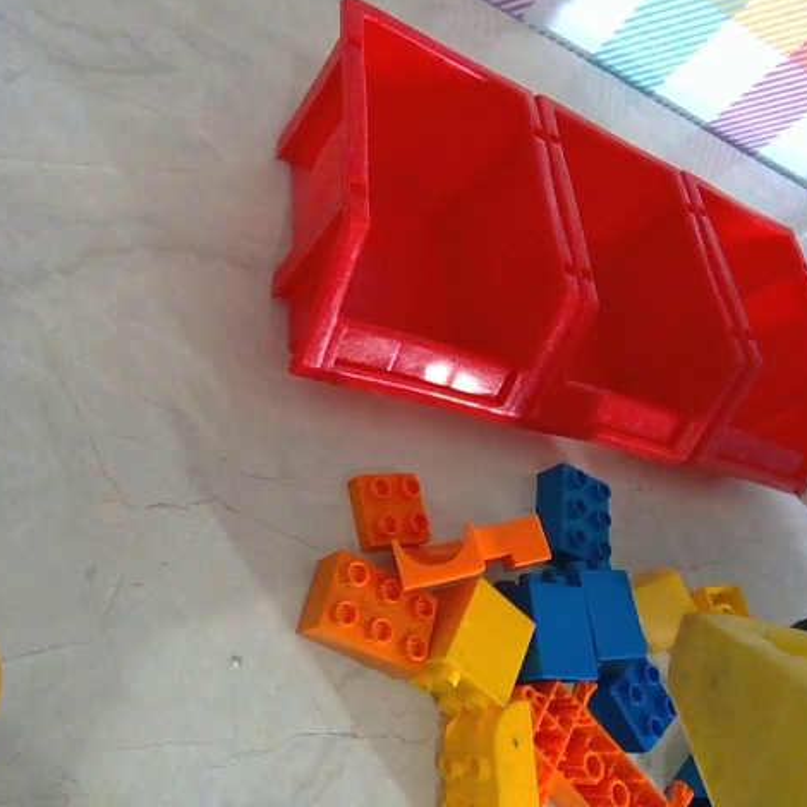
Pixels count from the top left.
Operator: If a box is put right beside the yellow cube at <479, 636> on its left-hand side in the picture, is it horizontally closer to the blue brick at <632, 708> than the yellow cube at <479, 636> is?
Robot: no
Operator: After a vertical cut through the gripper's center, which piece, left or right, should I keep to hold on to the yellow cube at <479, 636>?
Robot: right
Operator: In the camera's view, shifting the gripper which way, right or left, would widen the sideways gap to the blue brick at <632, 708>?
Robot: left
